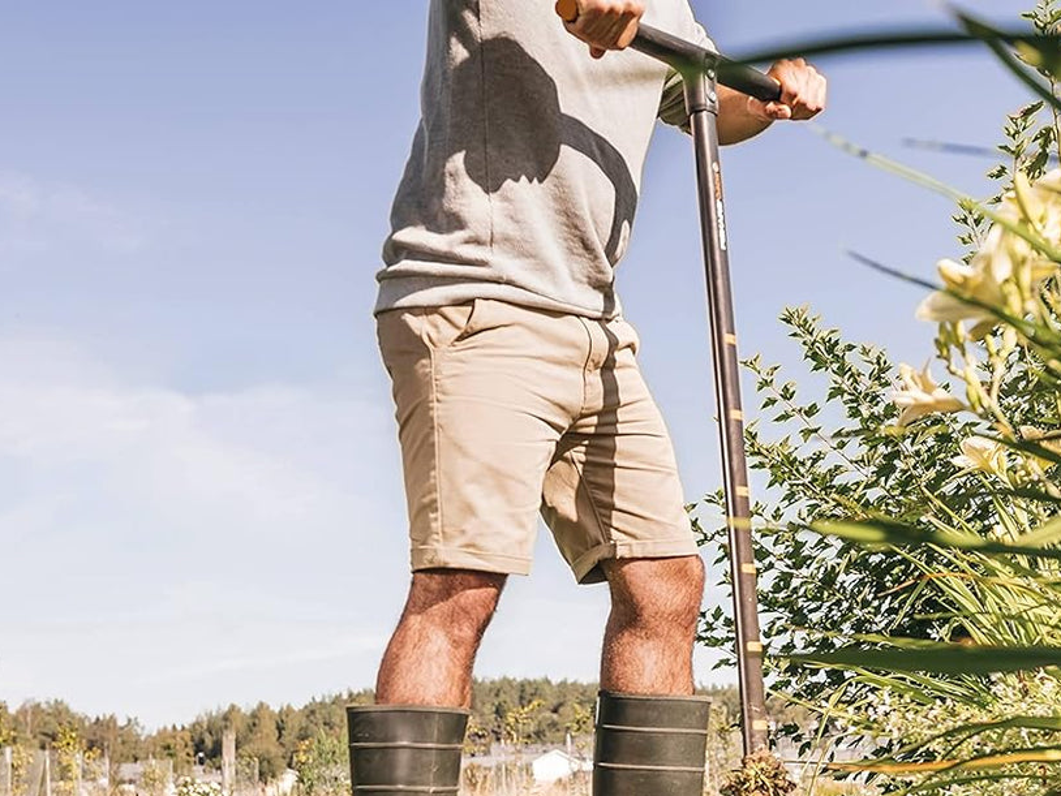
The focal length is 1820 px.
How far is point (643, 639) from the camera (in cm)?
269.4
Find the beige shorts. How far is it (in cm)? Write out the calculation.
Location: (529, 439)
Opposite edges: (379, 330), (692, 553)
Apparent size = √((692 - 379)² + (553 - 330)²) = 384 px
True size ≈ 54.2 cm
Depth = focal length × true size / apparent size = 1820 × 54.2 / 384 = 256.9 cm
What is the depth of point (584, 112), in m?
2.695
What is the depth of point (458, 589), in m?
2.500
